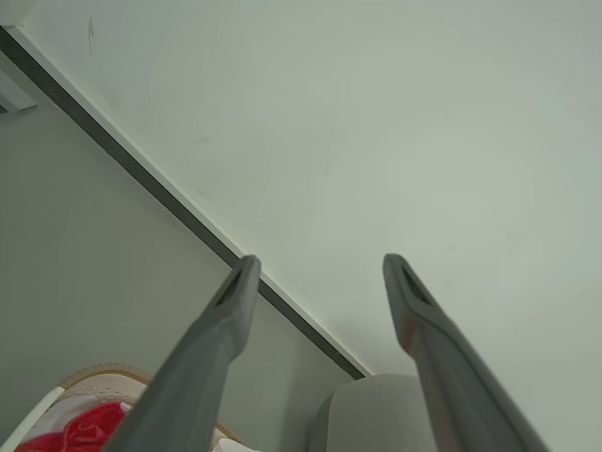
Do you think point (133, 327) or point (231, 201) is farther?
point (231, 201)

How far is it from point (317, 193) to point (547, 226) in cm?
50.7

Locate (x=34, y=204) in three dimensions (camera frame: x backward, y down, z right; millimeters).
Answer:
(-514, -36, -445)

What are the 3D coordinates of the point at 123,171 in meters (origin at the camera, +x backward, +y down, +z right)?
(-0.693, -0.122, -0.394)

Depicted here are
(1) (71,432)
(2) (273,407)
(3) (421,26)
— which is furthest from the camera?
(2) (273,407)

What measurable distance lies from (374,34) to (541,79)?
0.30m

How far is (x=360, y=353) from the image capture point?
93.1 centimetres

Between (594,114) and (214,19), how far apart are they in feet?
2.26

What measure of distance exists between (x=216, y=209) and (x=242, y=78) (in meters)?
0.30

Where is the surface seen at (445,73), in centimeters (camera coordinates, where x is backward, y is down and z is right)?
(-52.0, -26.3, 24.9)

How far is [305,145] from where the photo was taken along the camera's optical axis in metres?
0.62

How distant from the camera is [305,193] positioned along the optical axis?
674mm

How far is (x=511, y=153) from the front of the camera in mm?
568

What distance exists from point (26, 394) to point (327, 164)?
59.4 centimetres

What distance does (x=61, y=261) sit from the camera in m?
0.50

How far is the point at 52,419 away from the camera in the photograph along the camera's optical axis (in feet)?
1.10

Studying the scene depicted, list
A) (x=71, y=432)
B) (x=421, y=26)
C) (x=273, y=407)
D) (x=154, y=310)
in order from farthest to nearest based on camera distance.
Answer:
(x=273, y=407) > (x=154, y=310) > (x=421, y=26) > (x=71, y=432)

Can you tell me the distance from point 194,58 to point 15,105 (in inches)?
11.62

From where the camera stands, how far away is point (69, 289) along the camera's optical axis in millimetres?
492

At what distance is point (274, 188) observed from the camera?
67.8cm

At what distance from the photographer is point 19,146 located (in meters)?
0.54

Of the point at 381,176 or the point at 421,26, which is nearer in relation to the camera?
the point at 421,26

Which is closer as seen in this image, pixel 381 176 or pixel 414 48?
pixel 414 48
